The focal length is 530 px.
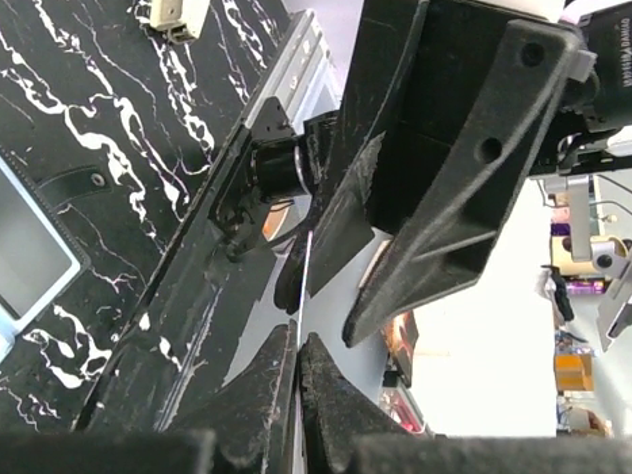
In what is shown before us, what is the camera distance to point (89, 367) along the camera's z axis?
358 mm

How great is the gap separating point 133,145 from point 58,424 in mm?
213

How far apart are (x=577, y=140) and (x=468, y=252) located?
0.15 m

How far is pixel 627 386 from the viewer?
199.2cm

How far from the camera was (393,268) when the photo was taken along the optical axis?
6.99 inches

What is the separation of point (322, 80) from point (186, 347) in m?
0.46

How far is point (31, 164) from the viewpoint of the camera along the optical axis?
1.106 feet

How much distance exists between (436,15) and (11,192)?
0.26m

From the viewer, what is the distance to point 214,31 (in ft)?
1.77

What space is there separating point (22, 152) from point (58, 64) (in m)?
0.07

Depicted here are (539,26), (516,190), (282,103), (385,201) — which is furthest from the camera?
(282,103)

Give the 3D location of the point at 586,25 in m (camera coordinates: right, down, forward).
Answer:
(0.126, -0.098, 0.253)

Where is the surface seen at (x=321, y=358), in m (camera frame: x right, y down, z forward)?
(0.001, 0.026, 0.111)

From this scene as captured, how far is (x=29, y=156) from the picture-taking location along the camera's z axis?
0.34 meters

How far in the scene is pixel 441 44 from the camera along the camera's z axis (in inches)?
7.89

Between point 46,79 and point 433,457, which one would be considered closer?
point 433,457

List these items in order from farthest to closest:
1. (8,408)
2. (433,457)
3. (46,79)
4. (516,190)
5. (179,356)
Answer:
(179,356) > (46,79) > (8,408) > (516,190) > (433,457)

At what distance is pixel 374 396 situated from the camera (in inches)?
32.78

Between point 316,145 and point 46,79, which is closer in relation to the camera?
point 46,79

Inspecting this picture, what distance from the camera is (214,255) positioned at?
1.639 ft

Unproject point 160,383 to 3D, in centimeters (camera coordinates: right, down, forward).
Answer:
(-12.6, 11.9, 41.9)

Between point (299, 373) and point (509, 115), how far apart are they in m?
0.13
